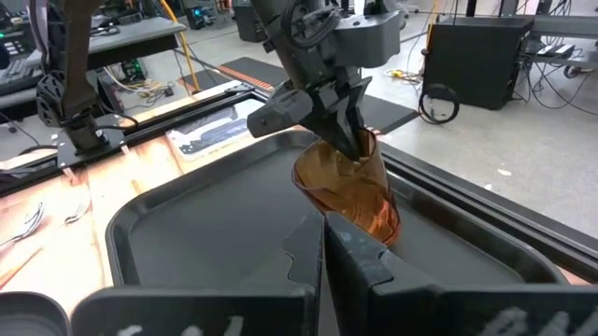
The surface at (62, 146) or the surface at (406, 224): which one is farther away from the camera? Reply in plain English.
That's the surface at (62, 146).
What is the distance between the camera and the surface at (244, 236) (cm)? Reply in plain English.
Estimated at 39.2 cm.
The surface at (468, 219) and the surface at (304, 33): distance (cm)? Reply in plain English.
Close to 27.0 cm.
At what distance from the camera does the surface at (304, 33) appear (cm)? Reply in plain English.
It's roughly 25.4 cm from the lens.
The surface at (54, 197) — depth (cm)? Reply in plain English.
Looks like 52.0 cm.
